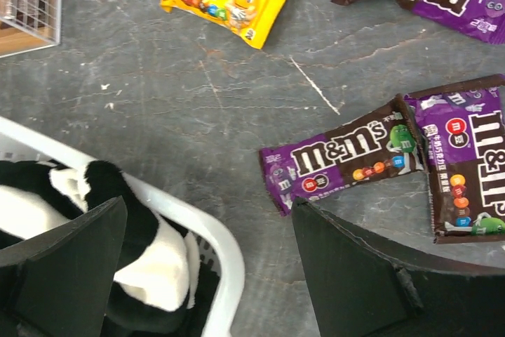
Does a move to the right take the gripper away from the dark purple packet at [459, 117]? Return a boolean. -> False
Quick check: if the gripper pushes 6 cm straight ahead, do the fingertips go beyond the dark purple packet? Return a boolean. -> False
